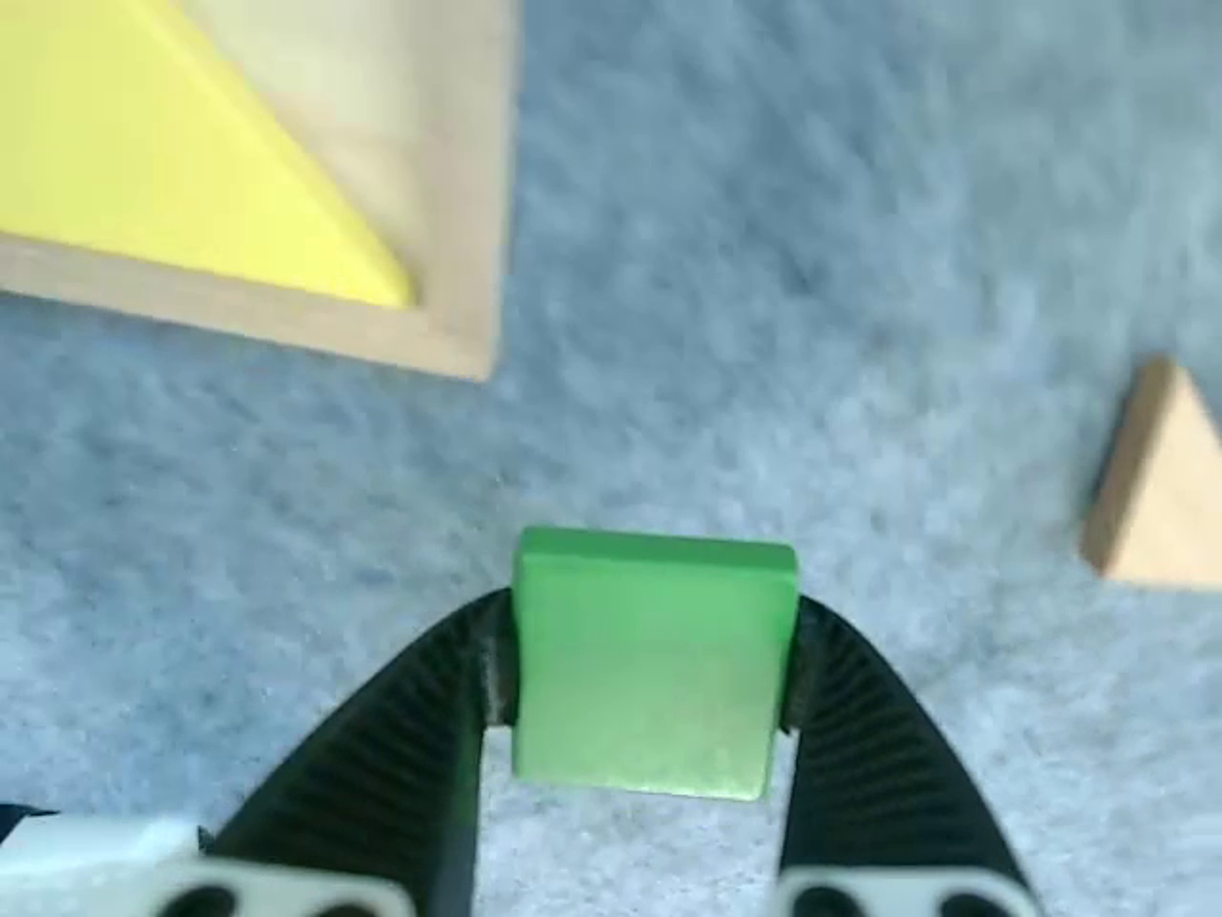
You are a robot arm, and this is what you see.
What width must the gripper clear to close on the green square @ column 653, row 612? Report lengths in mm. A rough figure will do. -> 39 mm
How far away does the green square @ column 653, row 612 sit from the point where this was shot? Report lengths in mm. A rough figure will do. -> 110 mm
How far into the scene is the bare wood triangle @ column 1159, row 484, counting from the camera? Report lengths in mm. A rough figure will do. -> 130 mm
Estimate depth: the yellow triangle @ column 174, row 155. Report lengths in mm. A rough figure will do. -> 122 mm
